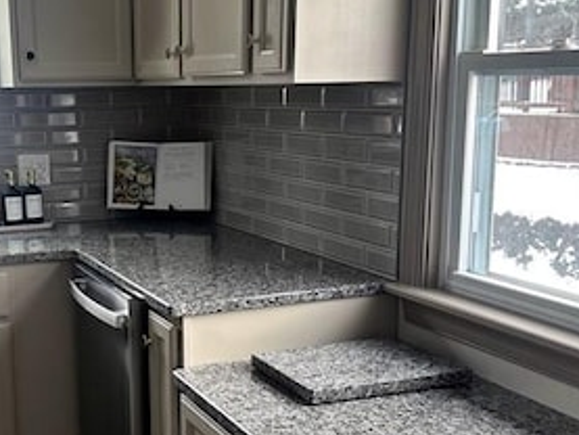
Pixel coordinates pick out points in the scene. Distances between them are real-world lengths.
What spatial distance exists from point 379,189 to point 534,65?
24.0 inches

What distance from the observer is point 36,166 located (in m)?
3.40

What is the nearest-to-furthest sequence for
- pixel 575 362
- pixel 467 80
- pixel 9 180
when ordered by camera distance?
pixel 575 362 → pixel 467 80 → pixel 9 180

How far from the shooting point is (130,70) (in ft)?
10.7

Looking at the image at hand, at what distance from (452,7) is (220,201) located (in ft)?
4.70

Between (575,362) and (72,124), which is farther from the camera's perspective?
(72,124)

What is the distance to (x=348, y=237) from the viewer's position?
2.70 metres

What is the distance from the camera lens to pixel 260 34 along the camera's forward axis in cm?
242

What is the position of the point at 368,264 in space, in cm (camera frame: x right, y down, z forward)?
(22, 14, 260)

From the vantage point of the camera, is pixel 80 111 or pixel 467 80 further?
pixel 80 111

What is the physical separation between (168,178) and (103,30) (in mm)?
623

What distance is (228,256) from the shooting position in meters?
2.86

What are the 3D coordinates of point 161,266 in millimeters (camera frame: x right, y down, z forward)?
(-384, 148, 2682)

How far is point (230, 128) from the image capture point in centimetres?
339

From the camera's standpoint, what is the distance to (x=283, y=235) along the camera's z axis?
120 inches

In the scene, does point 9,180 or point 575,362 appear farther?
point 9,180

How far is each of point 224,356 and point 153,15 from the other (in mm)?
1371

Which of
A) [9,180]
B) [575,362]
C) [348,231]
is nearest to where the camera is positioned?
[575,362]

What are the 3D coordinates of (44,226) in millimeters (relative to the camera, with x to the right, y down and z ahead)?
(-922, 33, 3313)

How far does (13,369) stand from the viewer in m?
2.87

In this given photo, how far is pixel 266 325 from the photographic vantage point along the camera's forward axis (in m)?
2.33

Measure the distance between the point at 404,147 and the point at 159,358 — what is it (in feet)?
2.76

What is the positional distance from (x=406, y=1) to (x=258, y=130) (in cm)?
94
